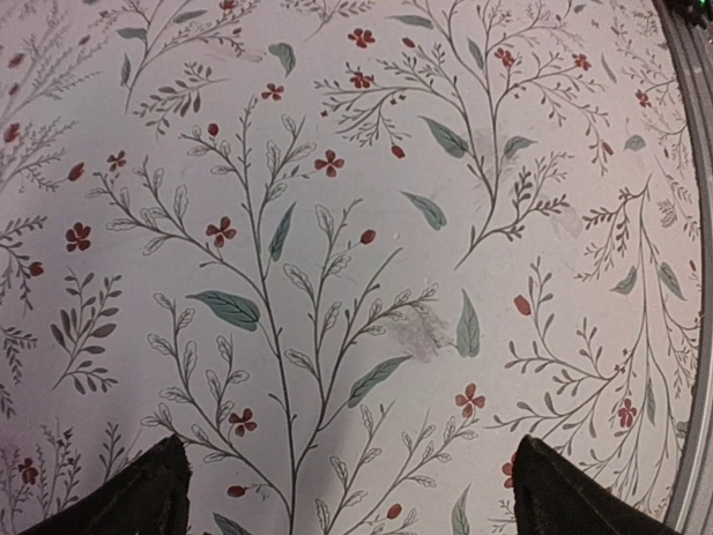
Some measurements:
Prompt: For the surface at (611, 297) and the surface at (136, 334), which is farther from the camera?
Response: It would be the surface at (611, 297).

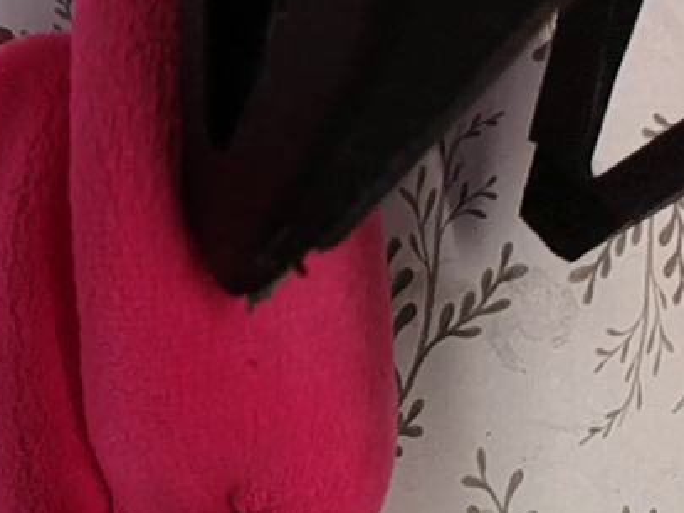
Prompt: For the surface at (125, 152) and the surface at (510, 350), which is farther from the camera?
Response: It would be the surface at (510, 350).

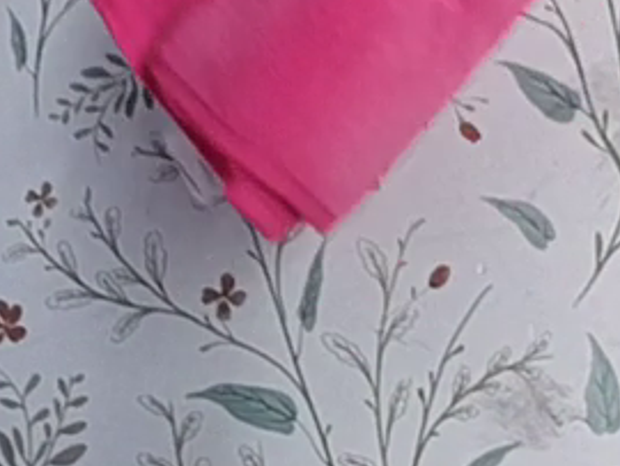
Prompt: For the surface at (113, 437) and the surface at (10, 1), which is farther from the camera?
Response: It would be the surface at (10, 1).

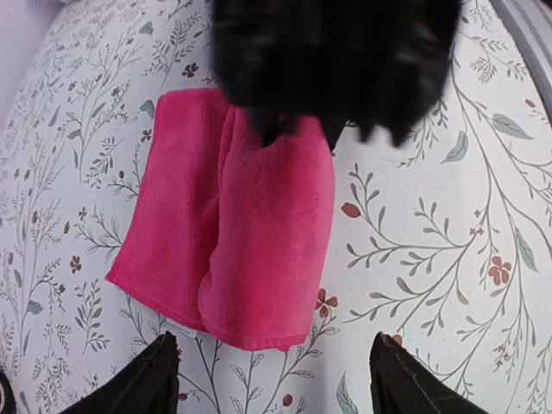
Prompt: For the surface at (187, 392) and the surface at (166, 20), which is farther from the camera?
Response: It would be the surface at (166, 20).

